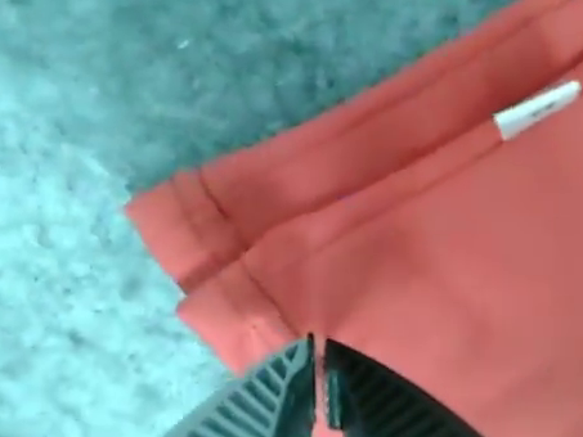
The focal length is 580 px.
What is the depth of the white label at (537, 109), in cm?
13.1
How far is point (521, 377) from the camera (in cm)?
15.7
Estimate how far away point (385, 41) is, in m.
0.14
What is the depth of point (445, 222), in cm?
15.0
